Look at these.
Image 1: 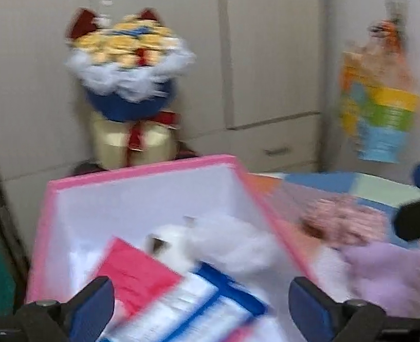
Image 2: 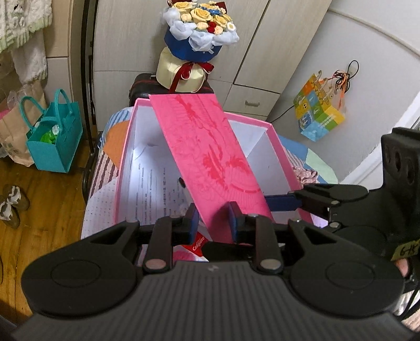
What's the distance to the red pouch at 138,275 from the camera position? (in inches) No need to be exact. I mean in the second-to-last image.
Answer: The scene depth at the red pouch at 138,275 is 14 in.
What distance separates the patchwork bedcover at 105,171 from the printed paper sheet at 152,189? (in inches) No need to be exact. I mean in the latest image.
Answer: The straight-line distance between the patchwork bedcover at 105,171 and the printed paper sheet at 152,189 is 3 in.
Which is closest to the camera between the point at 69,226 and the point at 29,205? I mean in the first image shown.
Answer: Of the point at 69,226 and the point at 29,205, the camera is closer to the point at 69,226.
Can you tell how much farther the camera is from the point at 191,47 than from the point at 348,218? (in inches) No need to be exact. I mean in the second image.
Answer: Compared with the point at 348,218, the point at 191,47 is farther from the lens by 16 in.
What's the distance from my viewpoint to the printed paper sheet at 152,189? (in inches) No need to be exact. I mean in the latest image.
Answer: In camera coordinates, the printed paper sheet at 152,189 has a depth of 11 in.
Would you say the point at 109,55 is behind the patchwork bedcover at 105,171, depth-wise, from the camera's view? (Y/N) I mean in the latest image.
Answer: Y
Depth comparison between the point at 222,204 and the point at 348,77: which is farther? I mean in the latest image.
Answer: Of the pair the point at 222,204 and the point at 348,77, the one farther out is the point at 348,77.
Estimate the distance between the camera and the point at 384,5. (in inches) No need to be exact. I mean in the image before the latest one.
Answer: From where the picture was taken, the point at 384,5 is about 35 in away.
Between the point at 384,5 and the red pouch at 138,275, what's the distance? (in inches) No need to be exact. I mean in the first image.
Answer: Going straight from the point at 384,5 to the red pouch at 138,275 covers 37 in.
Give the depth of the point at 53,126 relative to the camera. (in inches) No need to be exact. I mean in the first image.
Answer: The depth of the point at 53,126 is 38 in.
